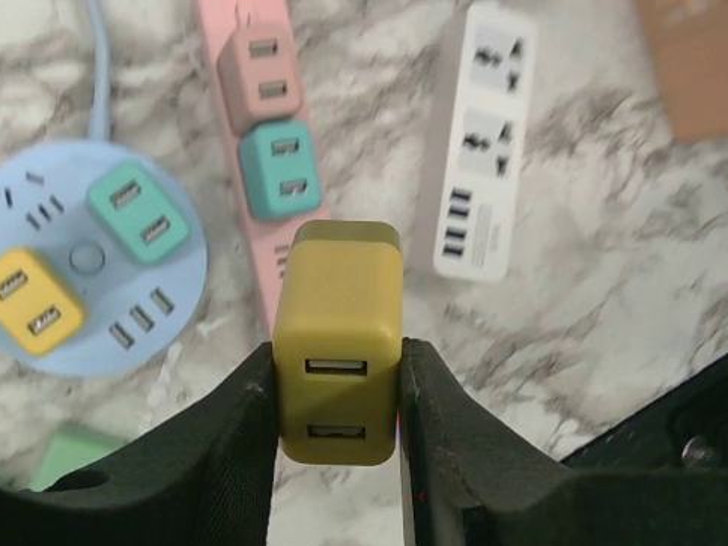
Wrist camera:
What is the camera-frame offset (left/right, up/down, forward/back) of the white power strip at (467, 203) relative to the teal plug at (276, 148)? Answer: right by 95 millimetres / down by 16 millimetres / forward by 83 millimetres
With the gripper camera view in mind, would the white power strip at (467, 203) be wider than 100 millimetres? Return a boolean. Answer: false
